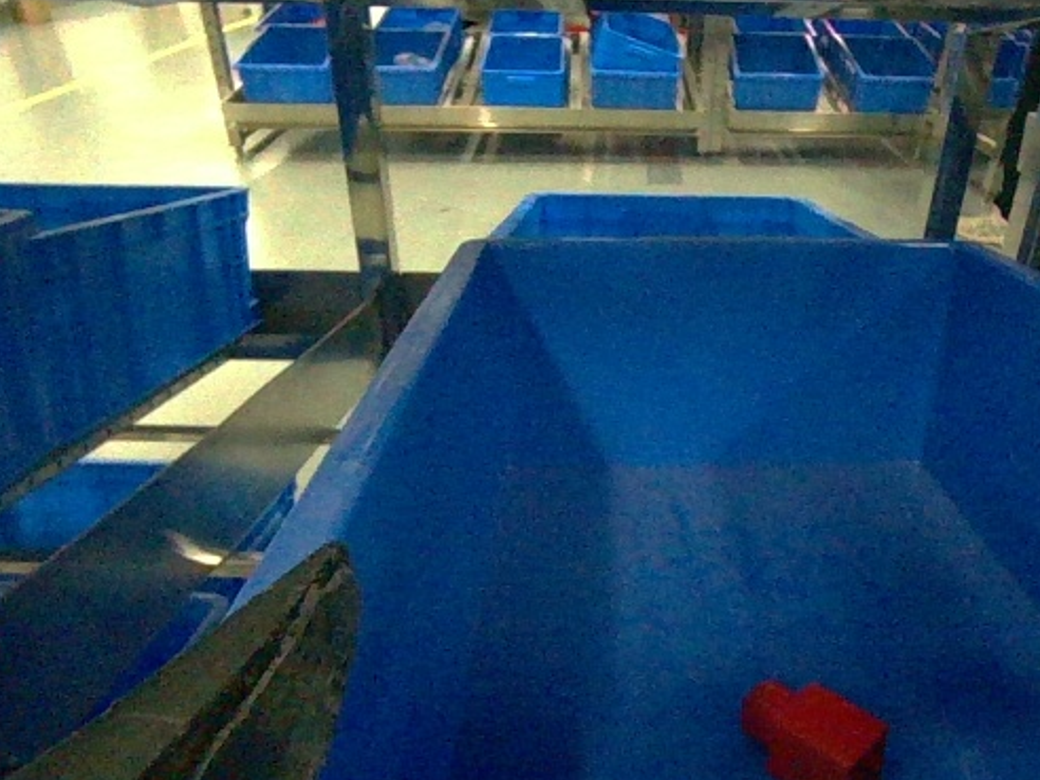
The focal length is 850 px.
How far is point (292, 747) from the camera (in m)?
0.09
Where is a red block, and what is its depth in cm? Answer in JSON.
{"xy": [812, 736], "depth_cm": 34.2}
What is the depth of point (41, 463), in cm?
61.9
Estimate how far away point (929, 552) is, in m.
0.52
